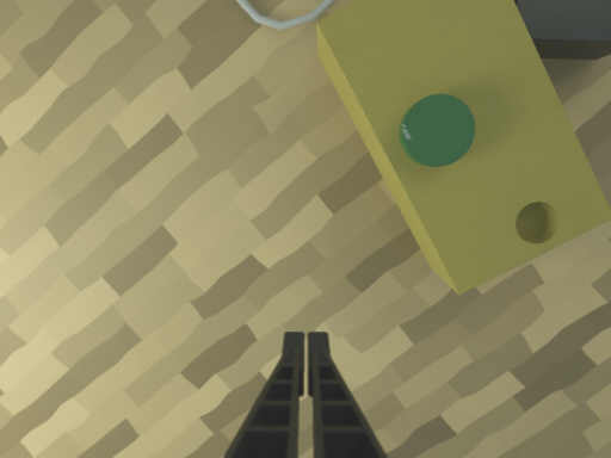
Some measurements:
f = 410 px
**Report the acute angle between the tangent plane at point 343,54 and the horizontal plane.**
approximately 1°

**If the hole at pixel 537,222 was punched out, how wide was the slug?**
approximately 1.0 inches

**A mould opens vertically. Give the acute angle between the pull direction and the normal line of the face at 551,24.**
approximately 0°

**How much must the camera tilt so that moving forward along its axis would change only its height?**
approximately 9°

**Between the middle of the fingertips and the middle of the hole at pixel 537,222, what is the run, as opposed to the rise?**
approximately 5.4 inches

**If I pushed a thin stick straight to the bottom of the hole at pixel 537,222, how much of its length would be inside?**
approximately 0.5 inches

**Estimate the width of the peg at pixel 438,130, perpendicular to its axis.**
approximately 1.6 inches

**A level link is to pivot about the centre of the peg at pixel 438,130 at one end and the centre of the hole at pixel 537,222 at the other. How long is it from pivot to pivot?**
approximately 3.3 inches

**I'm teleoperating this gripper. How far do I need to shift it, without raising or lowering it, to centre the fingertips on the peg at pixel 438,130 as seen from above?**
approximately 4.3 inches

